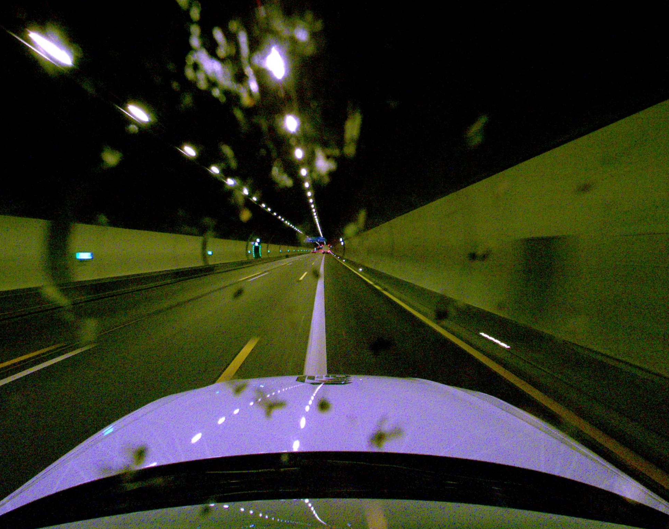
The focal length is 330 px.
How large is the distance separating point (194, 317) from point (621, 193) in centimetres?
789

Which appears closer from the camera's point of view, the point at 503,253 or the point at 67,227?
the point at 503,253

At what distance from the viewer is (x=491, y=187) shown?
759 centimetres

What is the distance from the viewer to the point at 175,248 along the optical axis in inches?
1120

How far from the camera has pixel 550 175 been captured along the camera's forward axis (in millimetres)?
5708

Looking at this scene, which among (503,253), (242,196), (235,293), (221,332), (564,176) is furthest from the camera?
(242,196)

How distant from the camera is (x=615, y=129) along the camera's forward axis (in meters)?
4.36

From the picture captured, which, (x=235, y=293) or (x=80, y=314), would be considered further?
(x=235, y=293)

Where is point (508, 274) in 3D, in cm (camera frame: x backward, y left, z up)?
(-715, -360, -18)

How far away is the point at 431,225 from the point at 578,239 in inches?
275

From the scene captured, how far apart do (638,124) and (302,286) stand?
451 inches

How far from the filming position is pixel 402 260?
16580 millimetres

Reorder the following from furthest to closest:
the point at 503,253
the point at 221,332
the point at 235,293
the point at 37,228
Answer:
1. the point at 37,228
2. the point at 235,293
3. the point at 503,253
4. the point at 221,332

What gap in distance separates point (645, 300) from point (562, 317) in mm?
1311

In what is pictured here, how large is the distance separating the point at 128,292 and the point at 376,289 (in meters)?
9.23

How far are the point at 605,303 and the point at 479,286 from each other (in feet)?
11.8

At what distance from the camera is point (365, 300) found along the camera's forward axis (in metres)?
9.95

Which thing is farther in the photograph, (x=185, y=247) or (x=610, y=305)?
(x=185, y=247)

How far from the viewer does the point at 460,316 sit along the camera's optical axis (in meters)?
7.20

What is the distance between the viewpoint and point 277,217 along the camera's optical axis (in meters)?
57.5

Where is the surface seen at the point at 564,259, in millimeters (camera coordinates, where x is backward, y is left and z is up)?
(-5586, -3697, 85)

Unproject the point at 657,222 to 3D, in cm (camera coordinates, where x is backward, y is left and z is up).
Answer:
(-410, -377, 49)

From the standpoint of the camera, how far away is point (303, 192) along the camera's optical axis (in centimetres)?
3625
